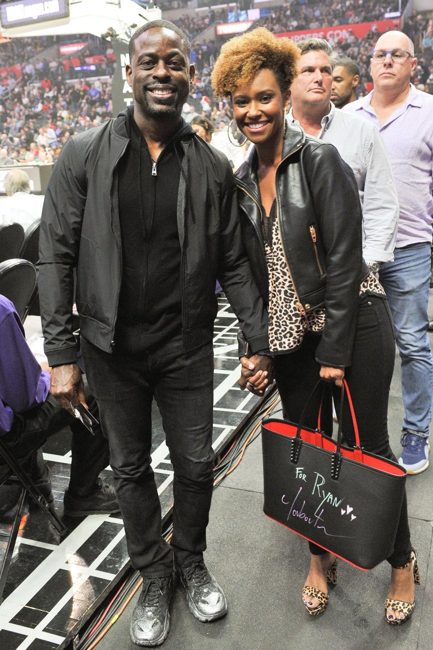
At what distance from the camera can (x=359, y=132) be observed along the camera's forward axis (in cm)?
214

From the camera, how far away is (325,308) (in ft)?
5.05

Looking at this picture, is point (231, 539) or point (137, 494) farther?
point (231, 539)

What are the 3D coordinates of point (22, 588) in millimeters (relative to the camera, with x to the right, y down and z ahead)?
(-632, 857, 1972)

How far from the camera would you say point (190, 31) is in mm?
17922

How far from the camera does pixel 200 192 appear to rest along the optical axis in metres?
1.58

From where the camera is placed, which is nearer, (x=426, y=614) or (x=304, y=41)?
(x=426, y=614)

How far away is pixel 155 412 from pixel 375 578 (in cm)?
160

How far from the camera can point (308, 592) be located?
5.90ft

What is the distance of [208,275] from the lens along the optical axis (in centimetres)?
164

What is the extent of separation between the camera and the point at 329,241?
148 centimetres

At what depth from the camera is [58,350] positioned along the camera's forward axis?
1.59 metres

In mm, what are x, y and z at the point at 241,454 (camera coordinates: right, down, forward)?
(116, 589, 2758)

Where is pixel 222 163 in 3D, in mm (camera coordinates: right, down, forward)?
(16, -437, 1638)

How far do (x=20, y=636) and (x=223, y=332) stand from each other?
288 centimetres

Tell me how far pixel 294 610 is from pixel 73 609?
2.22ft

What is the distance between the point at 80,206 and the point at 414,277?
4.71 feet

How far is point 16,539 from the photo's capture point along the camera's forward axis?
2.19m

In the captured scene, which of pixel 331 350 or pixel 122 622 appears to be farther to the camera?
pixel 122 622

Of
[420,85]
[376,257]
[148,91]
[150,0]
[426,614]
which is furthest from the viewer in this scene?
[420,85]

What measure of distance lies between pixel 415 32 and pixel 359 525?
1494cm

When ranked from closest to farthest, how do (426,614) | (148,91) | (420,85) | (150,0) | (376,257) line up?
1. (148,91)
2. (426,614)
3. (376,257)
4. (150,0)
5. (420,85)

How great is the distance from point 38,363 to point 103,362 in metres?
0.45
